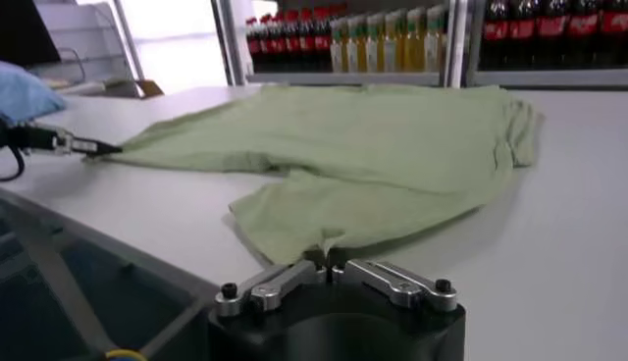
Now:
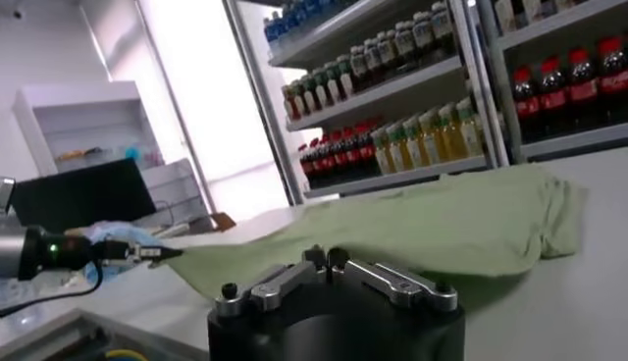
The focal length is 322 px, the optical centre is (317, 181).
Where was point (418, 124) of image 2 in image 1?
[383, 23]
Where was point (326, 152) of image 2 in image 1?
[277, 33]
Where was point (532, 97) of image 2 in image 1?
[503, 21]
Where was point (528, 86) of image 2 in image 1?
[503, 8]
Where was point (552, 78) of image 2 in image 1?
[529, 5]
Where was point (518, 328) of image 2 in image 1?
[441, 251]
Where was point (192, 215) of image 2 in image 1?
[113, 77]
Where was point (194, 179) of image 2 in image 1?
[117, 32]
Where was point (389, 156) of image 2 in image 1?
[344, 53]
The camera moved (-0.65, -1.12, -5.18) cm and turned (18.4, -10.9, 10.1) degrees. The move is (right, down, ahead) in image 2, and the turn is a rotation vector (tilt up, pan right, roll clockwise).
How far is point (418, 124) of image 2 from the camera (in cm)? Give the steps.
Match in image 1: (383, 23)
Lens distortion: small
With the camera's turn undone = (383, 23) rotated by (-18.4, 10.9, -10.1) degrees = (421, 119)
Shift in y = 119 - 124 = -5 px, too small to triangulate
Depth ≈ 127.0 cm
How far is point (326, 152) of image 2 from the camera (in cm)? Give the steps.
Match in image 1: (277, 33)
Lens distortion: small
With the camera's turn undone = (277, 33) rotated by (-18.4, 10.9, -10.1) degrees = (325, 149)
Shift in y = 149 - 152 = -3 px, too small to triangulate
Depth ≈ 152.9 cm
